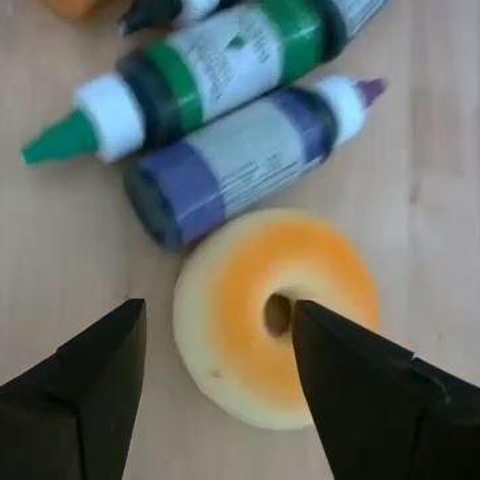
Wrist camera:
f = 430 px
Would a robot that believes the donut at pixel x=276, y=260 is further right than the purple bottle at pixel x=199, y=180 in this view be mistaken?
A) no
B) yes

A

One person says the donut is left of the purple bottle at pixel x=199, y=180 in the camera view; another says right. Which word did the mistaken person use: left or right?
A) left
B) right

A

